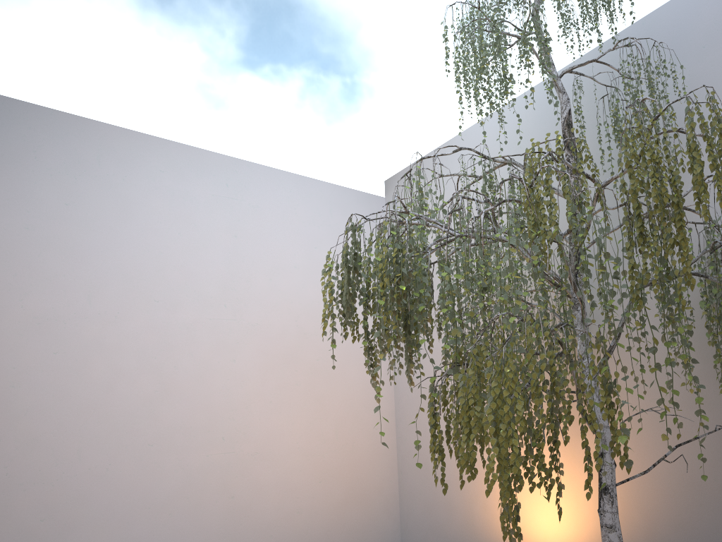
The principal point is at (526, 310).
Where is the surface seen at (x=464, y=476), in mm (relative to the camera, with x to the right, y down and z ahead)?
(-427, 1162, 4184)

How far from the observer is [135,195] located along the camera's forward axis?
3.72 meters

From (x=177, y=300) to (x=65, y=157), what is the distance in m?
1.02

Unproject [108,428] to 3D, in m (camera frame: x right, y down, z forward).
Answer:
(-2.36, 0.67, 3.36)

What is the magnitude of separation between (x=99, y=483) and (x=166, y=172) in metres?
1.96

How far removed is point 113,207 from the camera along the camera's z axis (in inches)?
142

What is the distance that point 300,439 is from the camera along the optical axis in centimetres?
417

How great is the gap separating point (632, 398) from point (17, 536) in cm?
323

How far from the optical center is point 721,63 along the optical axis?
10.4 ft

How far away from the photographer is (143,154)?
381cm

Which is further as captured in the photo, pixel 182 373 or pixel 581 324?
pixel 182 373

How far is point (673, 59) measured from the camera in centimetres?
337

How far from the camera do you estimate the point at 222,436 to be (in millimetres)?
3798

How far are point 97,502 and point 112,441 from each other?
327 millimetres

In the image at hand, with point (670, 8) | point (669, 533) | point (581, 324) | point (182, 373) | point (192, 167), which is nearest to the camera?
point (581, 324)

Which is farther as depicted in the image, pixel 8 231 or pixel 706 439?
pixel 8 231

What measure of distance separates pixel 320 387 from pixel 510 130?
2.30m

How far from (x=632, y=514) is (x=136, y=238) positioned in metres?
3.44

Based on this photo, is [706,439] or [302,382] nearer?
[706,439]

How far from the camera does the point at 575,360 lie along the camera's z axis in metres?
2.03

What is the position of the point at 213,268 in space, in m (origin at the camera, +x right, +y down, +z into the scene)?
(-2.12, -0.29, 3.98)

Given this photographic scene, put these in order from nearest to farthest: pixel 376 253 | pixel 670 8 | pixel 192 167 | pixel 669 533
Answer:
pixel 376 253, pixel 669 533, pixel 670 8, pixel 192 167

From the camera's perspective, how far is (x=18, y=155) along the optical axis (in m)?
3.33
